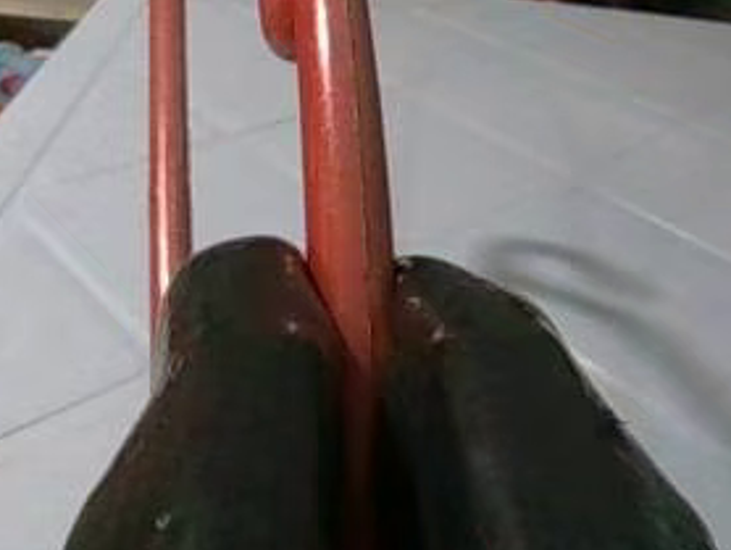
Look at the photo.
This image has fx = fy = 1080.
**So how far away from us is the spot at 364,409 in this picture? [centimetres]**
8.9

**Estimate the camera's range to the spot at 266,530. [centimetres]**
6.1

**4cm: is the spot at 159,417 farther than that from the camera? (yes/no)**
Yes.

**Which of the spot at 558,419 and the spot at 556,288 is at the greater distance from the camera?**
spot at 556,288

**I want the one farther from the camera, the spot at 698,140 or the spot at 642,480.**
spot at 698,140

